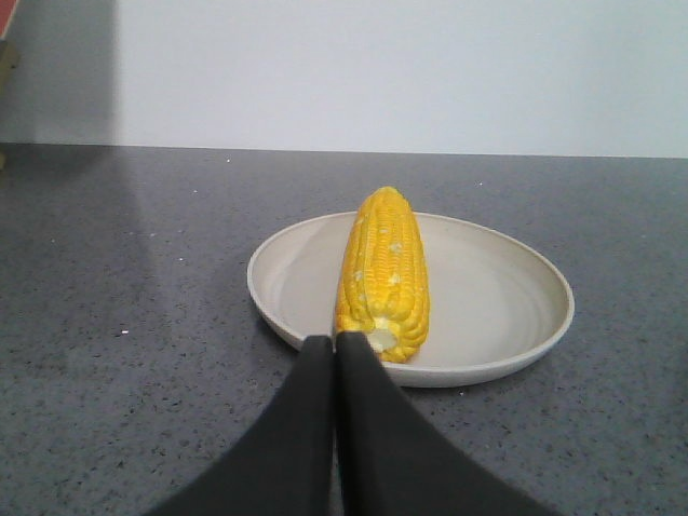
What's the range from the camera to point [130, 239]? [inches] about 16.4 inches
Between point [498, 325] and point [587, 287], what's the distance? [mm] about 98 millimeters
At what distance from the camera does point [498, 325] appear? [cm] about 32.0 centimeters
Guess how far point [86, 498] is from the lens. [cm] about 21.2 centimeters
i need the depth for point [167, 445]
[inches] about 9.3 inches
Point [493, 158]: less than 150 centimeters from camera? yes
